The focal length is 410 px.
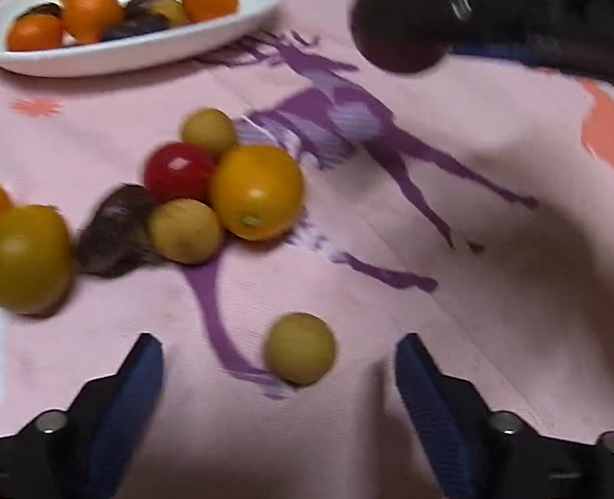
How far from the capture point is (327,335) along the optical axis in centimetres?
12.6

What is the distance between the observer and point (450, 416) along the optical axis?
0.080 m

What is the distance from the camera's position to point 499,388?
0.137 metres

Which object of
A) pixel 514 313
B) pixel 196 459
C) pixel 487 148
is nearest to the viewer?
pixel 196 459

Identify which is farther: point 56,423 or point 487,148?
point 487,148

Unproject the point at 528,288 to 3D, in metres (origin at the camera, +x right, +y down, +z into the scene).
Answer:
(0.101, 0.018, 0.167)

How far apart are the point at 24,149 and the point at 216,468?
0.181 meters

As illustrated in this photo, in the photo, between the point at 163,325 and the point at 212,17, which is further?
the point at 212,17

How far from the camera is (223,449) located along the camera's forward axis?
0.377 feet

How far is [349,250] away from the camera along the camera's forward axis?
0.554 ft

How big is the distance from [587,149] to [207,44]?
276 millimetres

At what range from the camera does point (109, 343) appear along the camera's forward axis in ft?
0.426

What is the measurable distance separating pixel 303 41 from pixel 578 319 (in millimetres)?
252

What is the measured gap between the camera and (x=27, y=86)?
0.665 ft

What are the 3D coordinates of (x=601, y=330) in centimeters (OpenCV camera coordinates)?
(14.2, 3.9, 15.8)

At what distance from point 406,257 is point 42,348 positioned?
0.149 metres

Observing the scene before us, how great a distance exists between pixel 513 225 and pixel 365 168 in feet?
0.267

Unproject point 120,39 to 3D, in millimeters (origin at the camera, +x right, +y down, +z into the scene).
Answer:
(-109, -125, 202)

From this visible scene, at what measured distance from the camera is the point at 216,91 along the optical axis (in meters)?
0.220

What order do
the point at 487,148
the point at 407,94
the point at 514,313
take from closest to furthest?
the point at 514,313 → the point at 487,148 → the point at 407,94

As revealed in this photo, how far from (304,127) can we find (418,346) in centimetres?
14.1

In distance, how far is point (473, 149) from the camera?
220 mm

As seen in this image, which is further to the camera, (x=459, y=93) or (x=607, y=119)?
(x=607, y=119)
